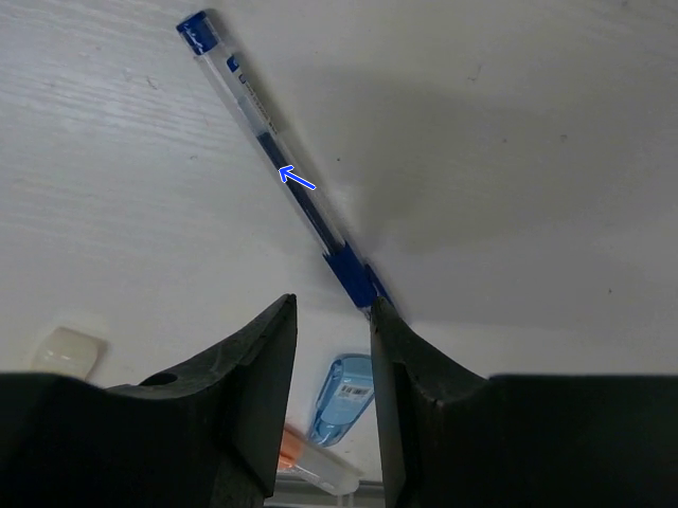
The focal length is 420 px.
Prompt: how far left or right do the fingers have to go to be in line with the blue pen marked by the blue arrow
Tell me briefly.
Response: Close to 15 mm left.

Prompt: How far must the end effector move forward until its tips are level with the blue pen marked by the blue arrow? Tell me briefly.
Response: About 22 mm.

